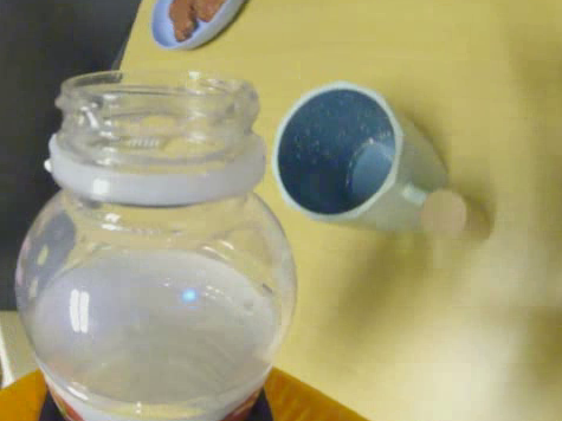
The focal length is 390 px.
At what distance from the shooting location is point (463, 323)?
19.5 cm

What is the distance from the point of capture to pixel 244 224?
8.2 cm

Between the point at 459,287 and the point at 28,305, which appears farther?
the point at 459,287

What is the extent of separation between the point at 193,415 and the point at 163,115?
7.7 centimetres

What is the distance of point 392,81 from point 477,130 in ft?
0.260

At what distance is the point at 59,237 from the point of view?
0.069 metres

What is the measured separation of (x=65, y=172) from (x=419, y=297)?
0.210 meters

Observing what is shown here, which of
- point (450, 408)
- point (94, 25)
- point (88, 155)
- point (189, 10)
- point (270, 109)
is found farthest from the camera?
point (94, 25)

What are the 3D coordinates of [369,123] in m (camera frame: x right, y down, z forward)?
(0.059, -0.061, 0.237)

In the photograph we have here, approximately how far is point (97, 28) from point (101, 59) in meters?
0.079

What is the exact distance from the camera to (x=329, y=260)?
27.0 centimetres

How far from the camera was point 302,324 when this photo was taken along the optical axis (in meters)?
0.271

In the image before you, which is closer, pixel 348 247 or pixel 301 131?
pixel 301 131

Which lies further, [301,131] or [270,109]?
[270,109]

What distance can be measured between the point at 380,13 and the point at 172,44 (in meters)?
0.302

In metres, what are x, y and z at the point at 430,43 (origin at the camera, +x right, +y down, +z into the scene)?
(0.115, -0.130, 0.236)

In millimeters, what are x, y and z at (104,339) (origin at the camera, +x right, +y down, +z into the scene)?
(-34, 30, 67)

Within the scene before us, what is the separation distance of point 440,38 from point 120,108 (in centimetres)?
24.9

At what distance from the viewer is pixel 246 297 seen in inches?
3.12

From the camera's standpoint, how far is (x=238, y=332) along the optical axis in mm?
78

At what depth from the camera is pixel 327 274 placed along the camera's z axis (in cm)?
26.9

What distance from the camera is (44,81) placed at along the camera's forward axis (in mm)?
619

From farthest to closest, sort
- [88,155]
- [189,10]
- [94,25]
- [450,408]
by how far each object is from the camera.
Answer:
[94,25] → [189,10] → [450,408] → [88,155]
